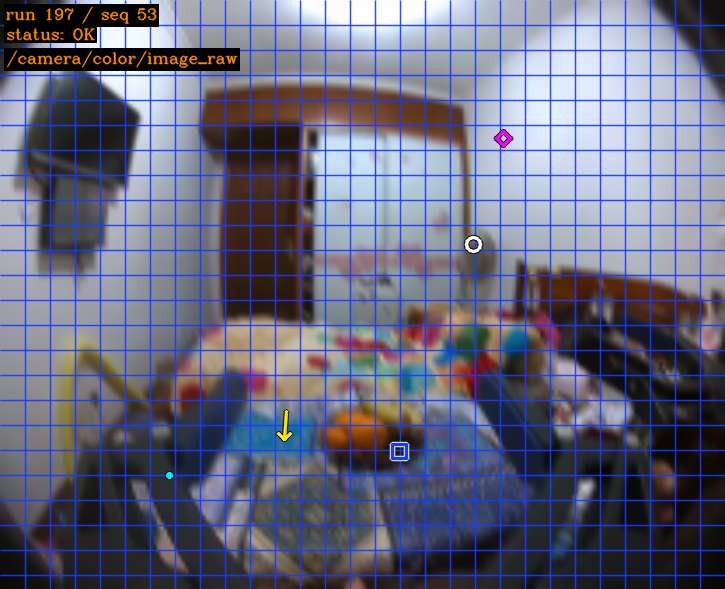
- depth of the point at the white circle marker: 194.9 centimetres
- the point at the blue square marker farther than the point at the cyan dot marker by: 37.5 centimetres
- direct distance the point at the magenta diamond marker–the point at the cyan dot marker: 243.7 centimetres
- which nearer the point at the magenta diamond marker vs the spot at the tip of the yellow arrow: The spot at the tip of the yellow arrow
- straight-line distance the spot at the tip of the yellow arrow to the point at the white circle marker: 188.9 centimetres
